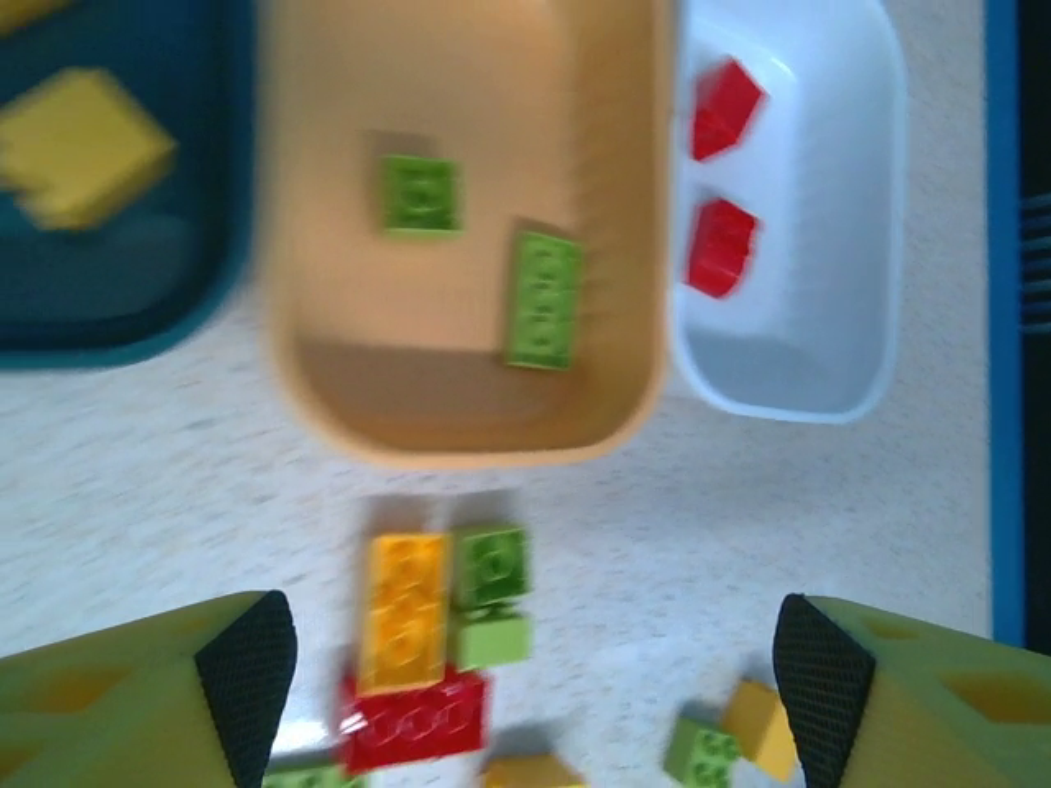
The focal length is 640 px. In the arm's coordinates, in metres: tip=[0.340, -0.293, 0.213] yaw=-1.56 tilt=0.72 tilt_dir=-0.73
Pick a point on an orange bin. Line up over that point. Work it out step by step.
Orange bin: pixel (468, 424)
Where the gripper would land: (293, 490)
Error right in the picture: about 0.076 m
Error up in the picture: about 0.027 m
Picture right, in the arm's axes = (cos(yaw), sin(yaw)) = (cos(-1.56), sin(-1.56)) = (0.011, -1.000)
Picture up, in the arm's axes = (-sin(yaw), cos(yaw)) = (1.000, 0.011)
Move = error right * picture right + error up * picture up = 0.076 * (0.011, -1.000) + 0.027 * (1.000, 0.011) = (0.028, -0.076) m
New position = tip + move = (0.340, -0.293) + (0.028, -0.076) = (0.368, -0.369) m
Length of the move = sqrt(0.028^2 + (-0.076)^2) = 0.081 m
Lined up before the move (within 0.02 m)? 0.081 >= 0.02, so no
